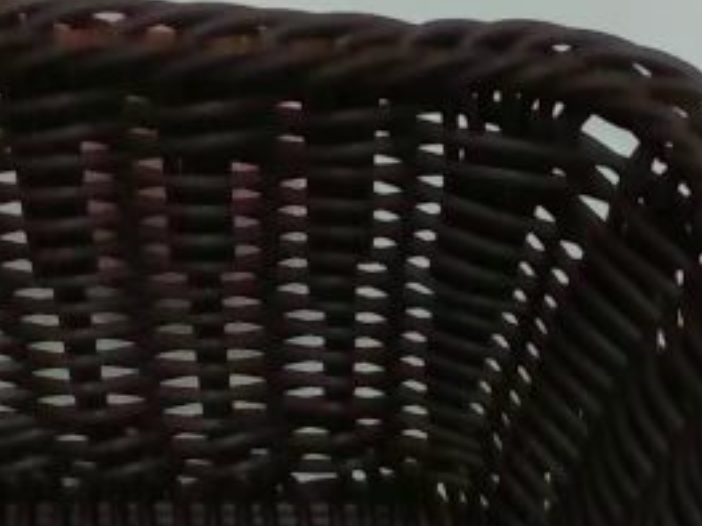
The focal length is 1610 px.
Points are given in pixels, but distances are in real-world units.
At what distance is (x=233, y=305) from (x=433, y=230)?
0.047 m

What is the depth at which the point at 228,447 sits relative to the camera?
0.387 meters

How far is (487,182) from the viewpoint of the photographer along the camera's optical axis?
1.096 ft

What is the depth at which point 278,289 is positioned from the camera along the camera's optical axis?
352mm

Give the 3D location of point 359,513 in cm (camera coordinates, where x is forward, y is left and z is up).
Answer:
(39.8, -0.2, -6.2)

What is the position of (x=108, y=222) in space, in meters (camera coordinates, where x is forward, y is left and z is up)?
(0.333, 0.049, 0.008)

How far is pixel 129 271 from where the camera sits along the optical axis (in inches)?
13.52

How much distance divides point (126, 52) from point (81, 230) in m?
0.047

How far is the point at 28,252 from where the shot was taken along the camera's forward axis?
1.109 feet

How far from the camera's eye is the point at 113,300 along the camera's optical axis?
0.350 meters

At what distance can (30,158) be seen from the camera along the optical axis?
32.2cm

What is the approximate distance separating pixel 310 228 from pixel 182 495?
0.089 m

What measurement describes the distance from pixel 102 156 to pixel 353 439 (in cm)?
10.7

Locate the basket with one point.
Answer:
(228,36)

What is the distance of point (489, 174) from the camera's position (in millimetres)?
333
